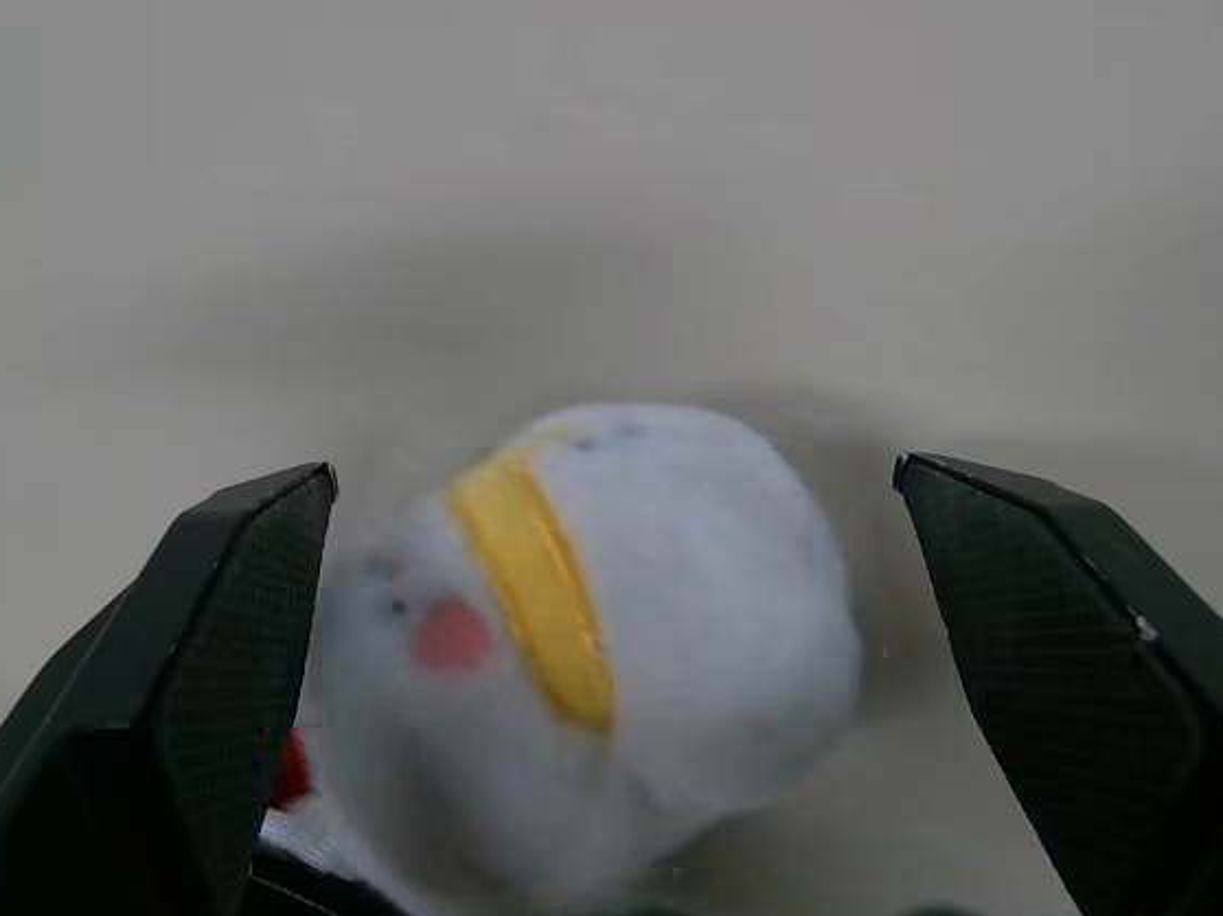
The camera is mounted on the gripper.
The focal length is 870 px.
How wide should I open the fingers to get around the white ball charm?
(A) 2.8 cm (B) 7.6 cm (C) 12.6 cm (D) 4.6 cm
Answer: D
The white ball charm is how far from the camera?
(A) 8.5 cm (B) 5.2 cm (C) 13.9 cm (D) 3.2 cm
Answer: A
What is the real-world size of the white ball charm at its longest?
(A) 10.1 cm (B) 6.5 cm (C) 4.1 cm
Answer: B
